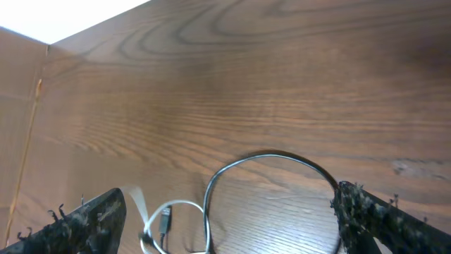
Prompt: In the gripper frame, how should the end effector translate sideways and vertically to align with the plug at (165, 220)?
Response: Left by 9.7 centimeters, then down by 22.8 centimeters

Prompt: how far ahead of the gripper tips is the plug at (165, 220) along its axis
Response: Around 20.6 centimeters

